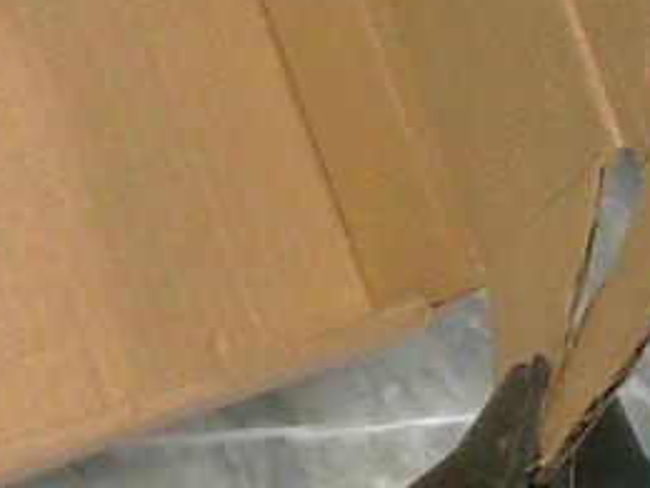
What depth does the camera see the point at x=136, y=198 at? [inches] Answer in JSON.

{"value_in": 9.9}

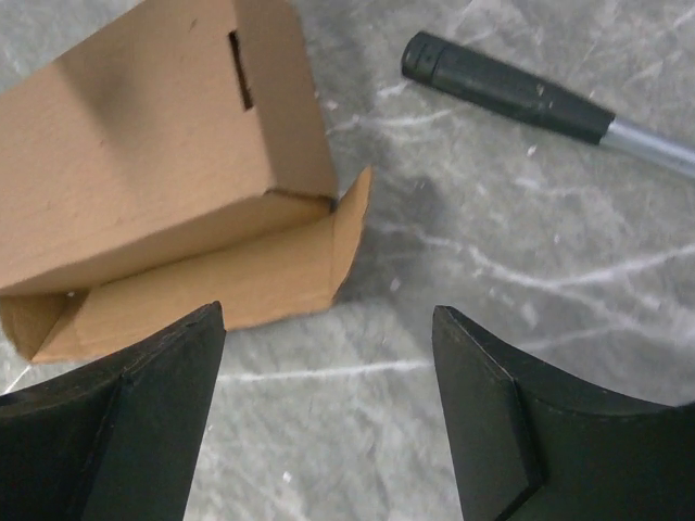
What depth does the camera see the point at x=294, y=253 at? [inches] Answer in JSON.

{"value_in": 8.0}

